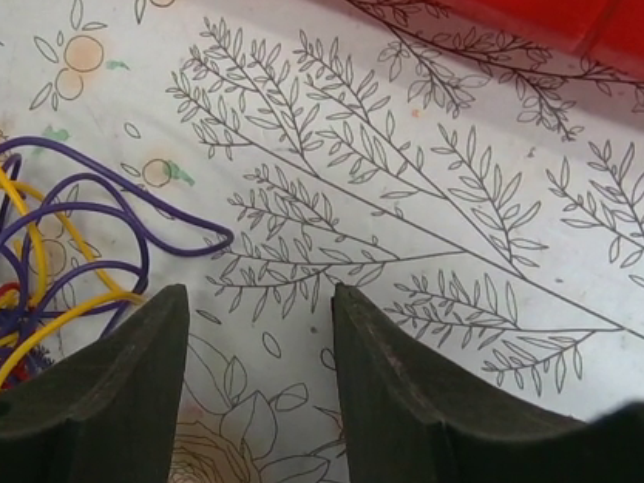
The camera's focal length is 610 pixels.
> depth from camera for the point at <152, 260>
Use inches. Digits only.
6.6
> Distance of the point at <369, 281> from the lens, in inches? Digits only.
6.2
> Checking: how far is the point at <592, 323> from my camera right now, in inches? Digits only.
6.0
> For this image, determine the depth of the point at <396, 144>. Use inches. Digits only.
6.2
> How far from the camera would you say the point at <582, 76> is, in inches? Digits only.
6.0
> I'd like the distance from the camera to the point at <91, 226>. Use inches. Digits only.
6.7
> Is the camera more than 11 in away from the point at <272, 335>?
no
